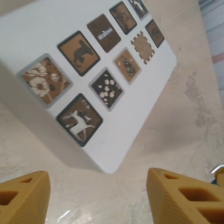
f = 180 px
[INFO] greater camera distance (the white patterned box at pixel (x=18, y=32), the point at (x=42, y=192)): the white patterned box at pixel (x=18, y=32)
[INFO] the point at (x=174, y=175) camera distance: 8.0cm
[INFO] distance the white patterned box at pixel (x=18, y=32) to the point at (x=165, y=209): 16.2cm
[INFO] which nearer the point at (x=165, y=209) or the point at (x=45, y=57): the point at (x=165, y=209)
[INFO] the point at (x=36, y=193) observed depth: 7.1cm
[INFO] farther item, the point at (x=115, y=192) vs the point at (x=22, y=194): the point at (x=115, y=192)
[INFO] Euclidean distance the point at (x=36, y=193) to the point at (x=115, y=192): 24.0cm
